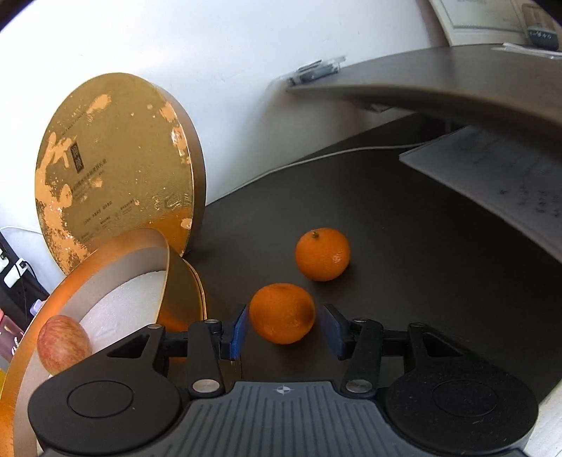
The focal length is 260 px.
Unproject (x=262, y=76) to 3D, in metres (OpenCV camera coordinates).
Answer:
(-0.036, -0.279, 0.360)

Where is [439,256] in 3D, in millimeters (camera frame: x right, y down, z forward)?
(121, 7, 179)

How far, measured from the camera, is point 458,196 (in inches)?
8.44

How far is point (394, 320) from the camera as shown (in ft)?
0.521

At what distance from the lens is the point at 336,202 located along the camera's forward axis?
11.48 inches

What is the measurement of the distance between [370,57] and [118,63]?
1.445 feet

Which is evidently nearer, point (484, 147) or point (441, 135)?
point (484, 147)

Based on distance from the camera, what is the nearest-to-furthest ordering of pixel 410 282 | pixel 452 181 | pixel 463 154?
pixel 410 282, pixel 452 181, pixel 463 154

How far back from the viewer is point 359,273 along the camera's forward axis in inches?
7.96

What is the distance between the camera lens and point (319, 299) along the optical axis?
0.200m

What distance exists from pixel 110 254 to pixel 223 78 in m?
0.320

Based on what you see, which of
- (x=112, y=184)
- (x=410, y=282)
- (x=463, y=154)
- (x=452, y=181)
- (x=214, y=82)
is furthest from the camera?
(x=214, y=82)

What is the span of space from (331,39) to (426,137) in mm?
235

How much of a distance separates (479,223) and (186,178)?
0.311 metres

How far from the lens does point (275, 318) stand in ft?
0.520

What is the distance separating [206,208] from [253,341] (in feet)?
1.044

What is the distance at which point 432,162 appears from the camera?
0.882ft

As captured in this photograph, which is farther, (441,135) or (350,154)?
(350,154)

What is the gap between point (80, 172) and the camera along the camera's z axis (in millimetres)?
291

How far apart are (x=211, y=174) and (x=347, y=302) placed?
1.140 feet

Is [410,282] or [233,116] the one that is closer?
[410,282]

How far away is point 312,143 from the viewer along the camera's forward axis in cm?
44.0

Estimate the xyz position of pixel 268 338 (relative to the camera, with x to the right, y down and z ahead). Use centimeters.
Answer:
(-1.1, 6.0, 16.5)
